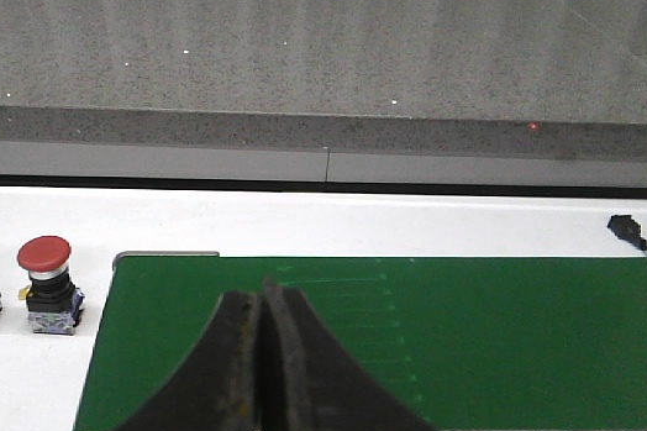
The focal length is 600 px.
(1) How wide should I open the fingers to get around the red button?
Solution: 3.7 cm
